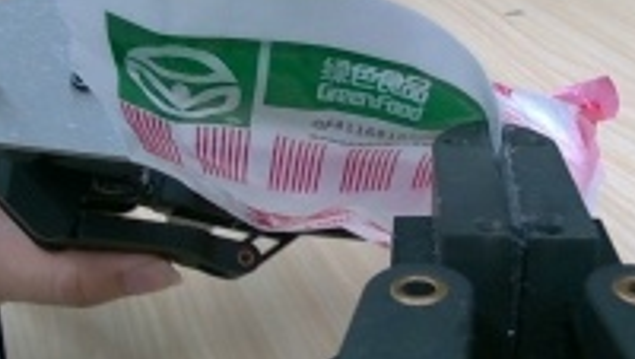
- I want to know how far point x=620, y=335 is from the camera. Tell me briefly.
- 6.3 centimetres from the camera.
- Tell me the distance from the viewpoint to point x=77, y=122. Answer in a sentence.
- I'd estimate 15.4 centimetres.
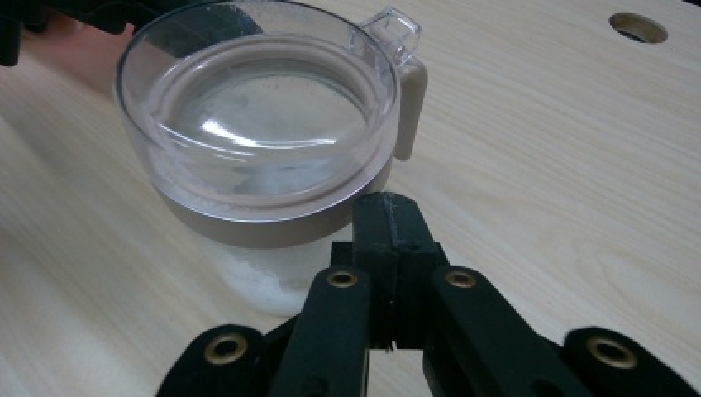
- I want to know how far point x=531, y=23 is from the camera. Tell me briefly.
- 31.8 centimetres from the camera.
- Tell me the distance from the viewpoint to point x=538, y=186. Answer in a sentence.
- I'd estimate 21.8 centimetres.
